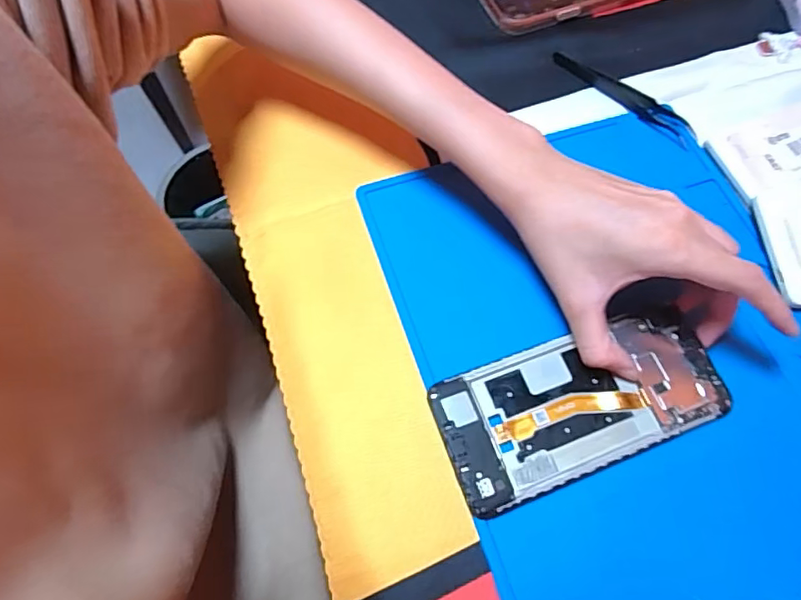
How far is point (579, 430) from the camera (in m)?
0.284
